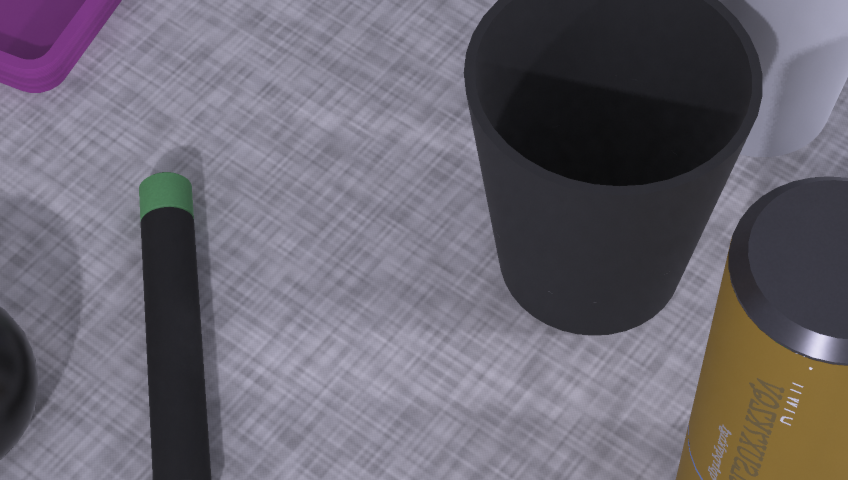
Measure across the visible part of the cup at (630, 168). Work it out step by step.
True span ≈ 7.1 cm
Opposite edges: (481, 168), (732, 168)
Span in pixels = 732 - 481 = 251 px
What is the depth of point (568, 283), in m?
0.559
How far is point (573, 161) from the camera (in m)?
0.608
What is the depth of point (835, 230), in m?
0.449
